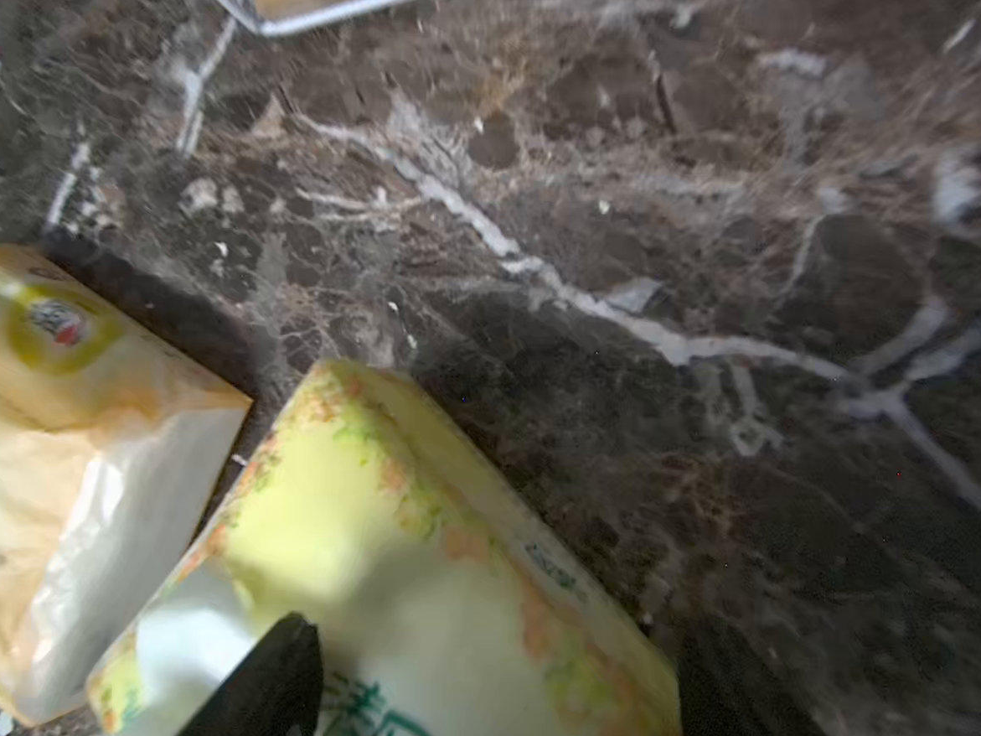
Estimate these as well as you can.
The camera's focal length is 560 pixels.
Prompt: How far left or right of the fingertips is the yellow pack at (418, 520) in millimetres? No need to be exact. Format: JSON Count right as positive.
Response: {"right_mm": -14}

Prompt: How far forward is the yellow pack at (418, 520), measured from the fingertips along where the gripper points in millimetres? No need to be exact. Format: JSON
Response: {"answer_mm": 14}

